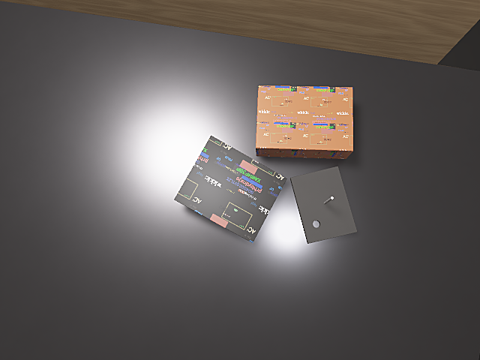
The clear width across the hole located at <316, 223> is 1.3 centimeters.
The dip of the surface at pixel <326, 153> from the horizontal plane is 89 degrees.
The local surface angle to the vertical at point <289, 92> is 90 degrees.
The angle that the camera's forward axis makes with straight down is 11 degrees.
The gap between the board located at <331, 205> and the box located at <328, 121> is 1.6 centimeters.
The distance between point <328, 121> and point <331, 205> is 15.0 centimeters.
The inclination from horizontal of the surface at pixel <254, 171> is 12 degrees.
